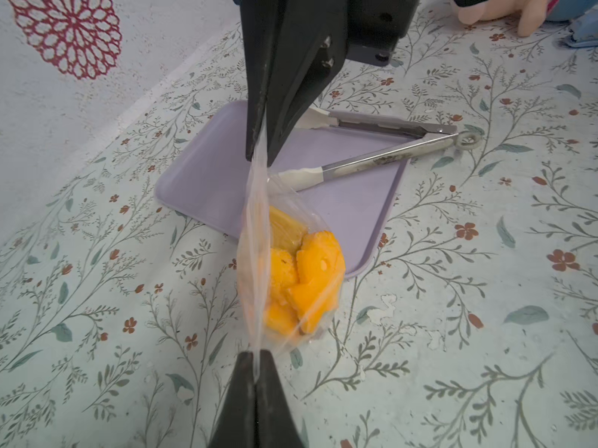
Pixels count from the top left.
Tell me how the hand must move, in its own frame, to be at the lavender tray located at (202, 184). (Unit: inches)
3.2 inches left; 1.0 inches down; 10.7 inches forward.
